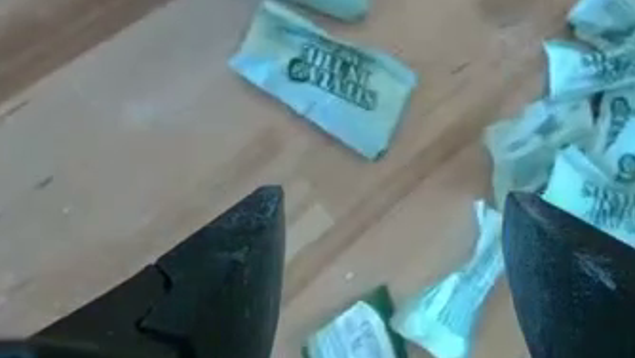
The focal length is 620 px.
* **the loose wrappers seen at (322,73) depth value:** 19.8 cm.
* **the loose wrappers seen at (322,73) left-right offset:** 1.8 cm to the left.
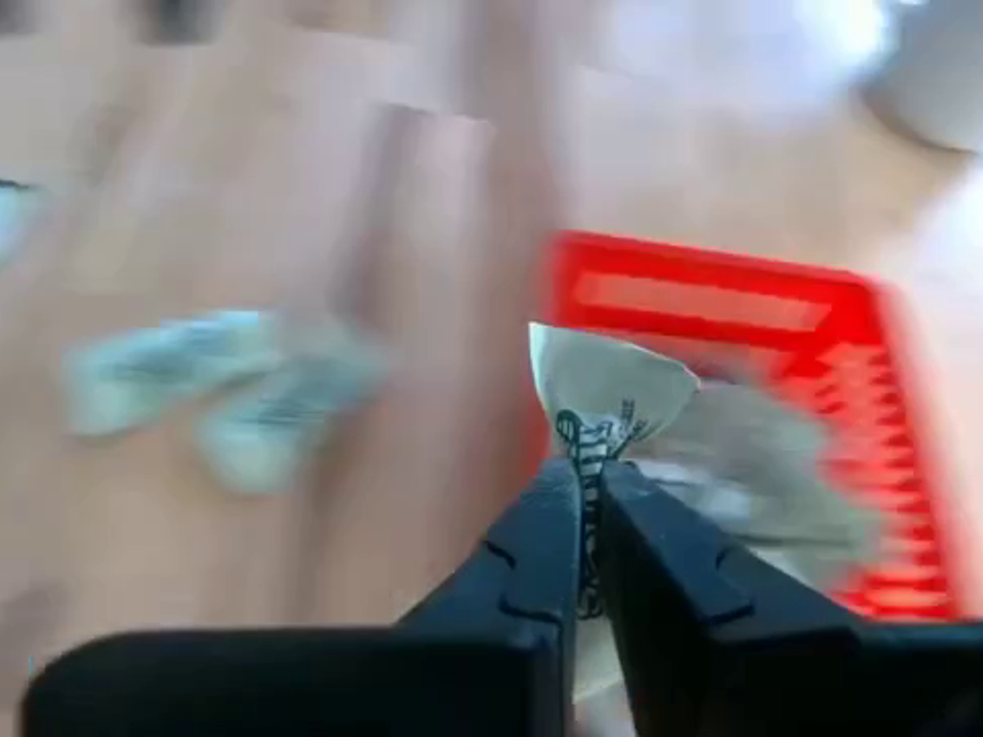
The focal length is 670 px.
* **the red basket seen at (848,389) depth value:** 21.4 cm.
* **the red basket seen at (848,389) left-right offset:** 9.2 cm to the right.
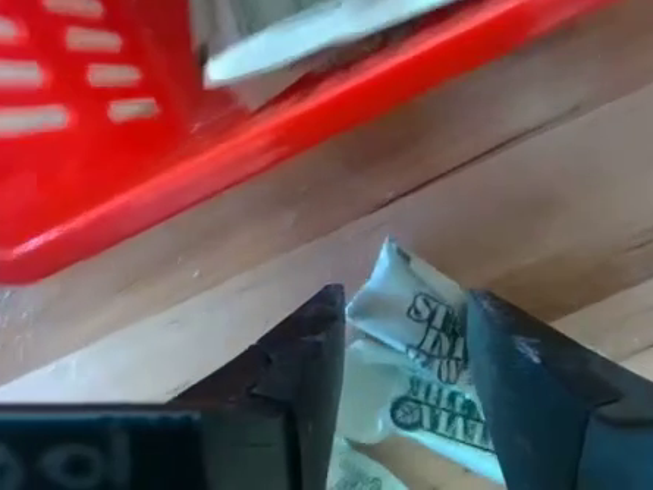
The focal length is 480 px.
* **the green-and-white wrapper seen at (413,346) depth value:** 10.9 cm.
